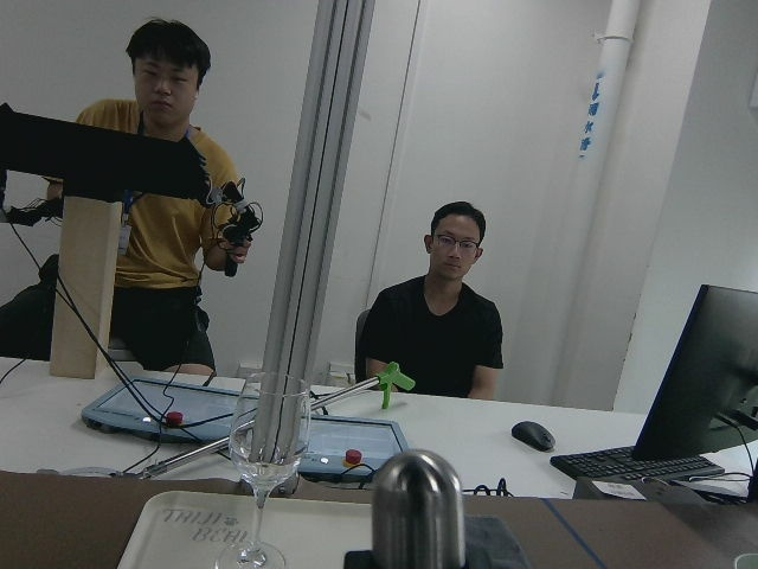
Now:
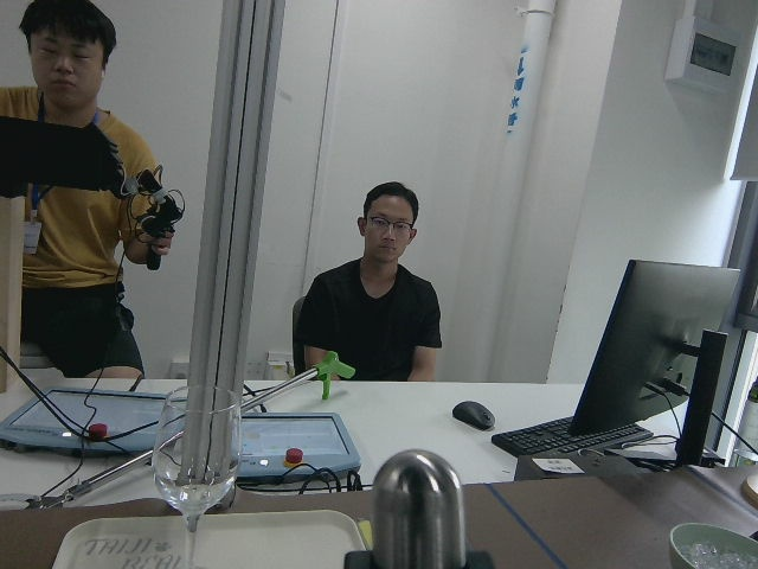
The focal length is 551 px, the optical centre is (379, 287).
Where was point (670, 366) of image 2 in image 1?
[744, 398]
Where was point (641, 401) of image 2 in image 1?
[711, 432]
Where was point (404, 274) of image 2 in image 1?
[468, 293]
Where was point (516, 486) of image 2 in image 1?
[573, 504]
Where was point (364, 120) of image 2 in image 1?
[435, 140]
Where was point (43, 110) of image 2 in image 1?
[142, 125]
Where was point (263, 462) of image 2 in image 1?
[323, 460]
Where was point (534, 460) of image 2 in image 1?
[594, 483]
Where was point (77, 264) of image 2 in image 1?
[162, 267]
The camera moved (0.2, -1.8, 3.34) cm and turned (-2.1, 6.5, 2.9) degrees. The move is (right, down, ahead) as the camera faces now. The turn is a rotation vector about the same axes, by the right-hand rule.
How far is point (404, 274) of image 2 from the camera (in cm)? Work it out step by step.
Match in image 1: (468, 293)
Lens distortion: small
With the camera's turn undone = (468, 293) rotated by (2.1, -6.5, -2.9) degrees = (404, 270)
Parallax in y = 270 − 274 = -4 px, too small to triangulate
Depth by eye ≈ 190.2 cm
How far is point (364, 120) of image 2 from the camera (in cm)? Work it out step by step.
Match in image 1: (435, 140)
Lens distortion: small
With the camera's turn undone = (435, 140) rotated by (2.1, -6.5, -2.9) degrees = (365, 118)
Parallax in y = 118 − 120 = -2 px, too small to triangulate
Depth by eye ≈ 258.0 cm
